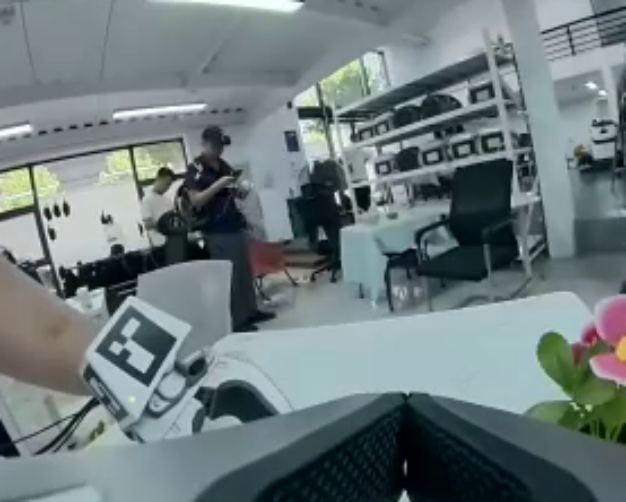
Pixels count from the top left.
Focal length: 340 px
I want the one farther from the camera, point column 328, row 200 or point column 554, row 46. Farther: point column 554, row 46
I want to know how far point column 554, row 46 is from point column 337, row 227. 7.60 m or so.
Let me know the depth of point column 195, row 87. The depth is 4.22 m.
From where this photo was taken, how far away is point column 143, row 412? The camera is 0.28 m from point column 143, row 412.
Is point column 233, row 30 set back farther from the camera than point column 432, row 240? Yes
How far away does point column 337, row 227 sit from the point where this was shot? Around 3.89 m.
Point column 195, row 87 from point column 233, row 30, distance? Looks like 1.13 m.
